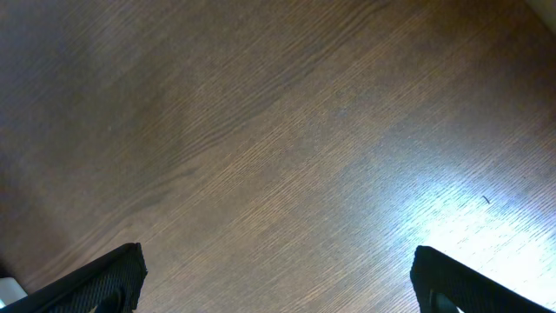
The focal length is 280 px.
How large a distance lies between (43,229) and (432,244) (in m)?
0.433

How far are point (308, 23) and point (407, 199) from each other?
0.213 metres

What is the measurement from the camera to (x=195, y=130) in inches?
12.10

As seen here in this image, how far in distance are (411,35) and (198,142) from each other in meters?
0.251

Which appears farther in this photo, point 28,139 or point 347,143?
point 28,139

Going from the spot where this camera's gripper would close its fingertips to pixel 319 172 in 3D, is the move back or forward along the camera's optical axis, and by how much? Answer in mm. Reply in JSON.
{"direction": "forward", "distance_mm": 206}

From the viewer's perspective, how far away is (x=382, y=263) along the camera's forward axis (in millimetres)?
299

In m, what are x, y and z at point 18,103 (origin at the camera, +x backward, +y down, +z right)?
(-0.318, -0.060, -0.293)

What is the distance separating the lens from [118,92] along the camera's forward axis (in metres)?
0.311

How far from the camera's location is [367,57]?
294mm

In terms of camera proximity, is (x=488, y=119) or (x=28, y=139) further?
(x=28, y=139)

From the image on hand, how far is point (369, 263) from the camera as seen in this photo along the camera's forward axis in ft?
0.983

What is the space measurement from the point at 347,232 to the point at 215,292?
0.159 m

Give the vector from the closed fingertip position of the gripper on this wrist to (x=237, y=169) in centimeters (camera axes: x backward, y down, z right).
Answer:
(-21.1, -1.9, -4.1)

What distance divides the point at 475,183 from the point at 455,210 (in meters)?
0.035

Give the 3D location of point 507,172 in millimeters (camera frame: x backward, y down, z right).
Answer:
(-289, 18, 240)

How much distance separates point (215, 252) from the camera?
30.9 centimetres

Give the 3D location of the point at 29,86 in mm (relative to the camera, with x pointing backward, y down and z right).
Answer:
(-317, -78, -279)

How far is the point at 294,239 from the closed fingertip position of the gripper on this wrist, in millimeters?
217

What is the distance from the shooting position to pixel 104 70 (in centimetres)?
31.2

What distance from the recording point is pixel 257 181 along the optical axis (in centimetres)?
30.4

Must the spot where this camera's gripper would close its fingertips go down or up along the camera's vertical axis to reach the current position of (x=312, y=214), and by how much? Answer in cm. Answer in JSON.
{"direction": "down", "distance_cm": 2.8}

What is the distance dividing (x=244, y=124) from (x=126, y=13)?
0.594 ft

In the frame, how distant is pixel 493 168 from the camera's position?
0.290 metres
